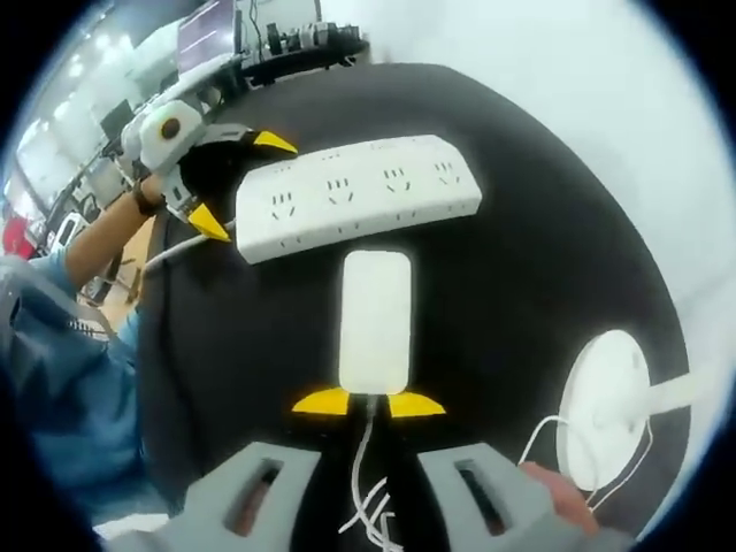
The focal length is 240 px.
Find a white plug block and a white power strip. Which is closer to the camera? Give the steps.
White plug block: at (376, 276), depth: about 11.8 cm
White power strip: at (330, 196), depth: about 17.3 cm
Comparison: 11.8 < 17.3
Closer to the camera: white plug block
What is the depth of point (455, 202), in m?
0.181
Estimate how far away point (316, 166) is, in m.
0.187
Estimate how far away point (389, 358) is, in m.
0.106
